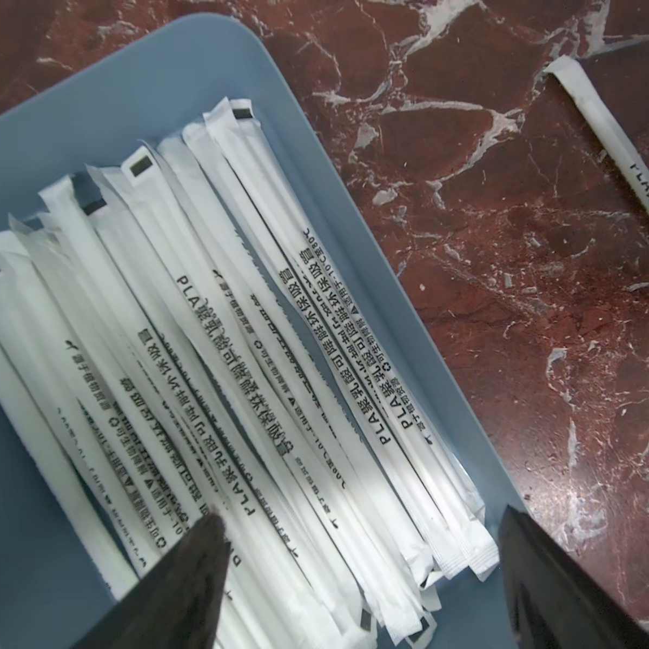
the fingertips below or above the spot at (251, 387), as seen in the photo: Below.
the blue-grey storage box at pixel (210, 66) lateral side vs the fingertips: Left.
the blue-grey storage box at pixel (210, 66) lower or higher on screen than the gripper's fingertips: Higher.
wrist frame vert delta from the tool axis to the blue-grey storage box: 11.0 cm up.
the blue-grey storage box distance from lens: 16.4 cm.
